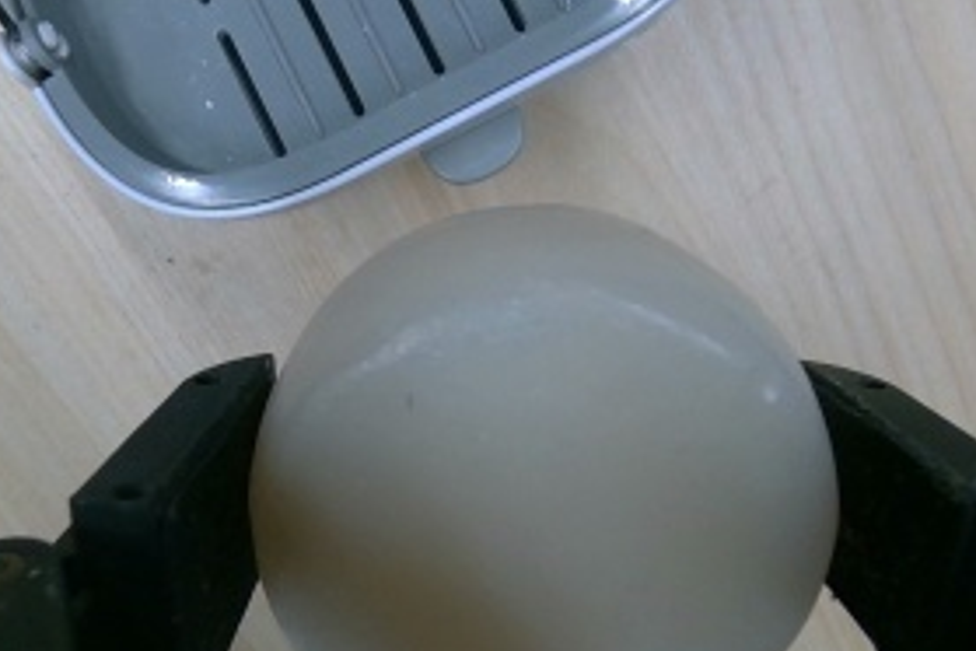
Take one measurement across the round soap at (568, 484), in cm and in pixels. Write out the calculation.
Physical size: about 6.2 cm
Edge pixels: (253, 484), (834, 484)
Apparent size = 834 - 253 = 581 px
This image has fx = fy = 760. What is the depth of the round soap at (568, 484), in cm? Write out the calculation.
Depth = focal length * physical size / apparent size = 760 * 6.2 / 581 = 8.1 cm
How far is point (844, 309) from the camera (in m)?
0.20
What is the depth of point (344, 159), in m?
0.13
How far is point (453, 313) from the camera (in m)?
0.07
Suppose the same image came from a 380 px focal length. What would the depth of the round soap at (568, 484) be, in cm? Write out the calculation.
Depth = focal length * physical size / apparent size = 380 * 6.2 / 581 = 4.1 cm
